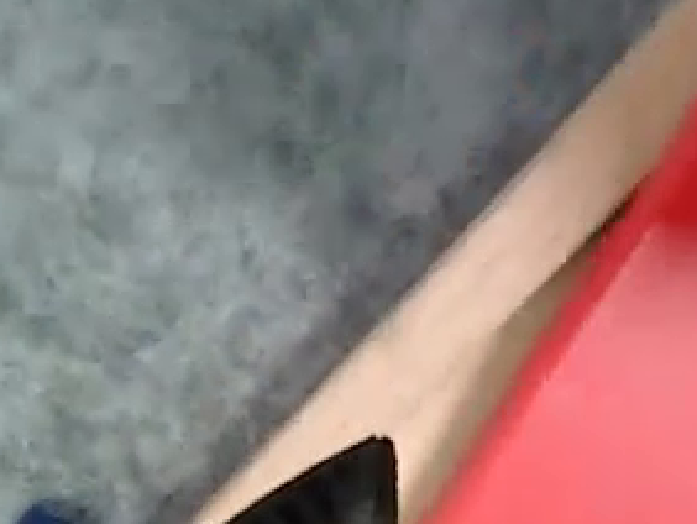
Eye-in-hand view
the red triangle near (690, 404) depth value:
13cm.
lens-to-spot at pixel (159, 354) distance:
17cm.
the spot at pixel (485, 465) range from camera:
15cm.
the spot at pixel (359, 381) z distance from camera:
15cm.
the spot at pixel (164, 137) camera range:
15cm.
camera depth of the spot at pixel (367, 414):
16cm.
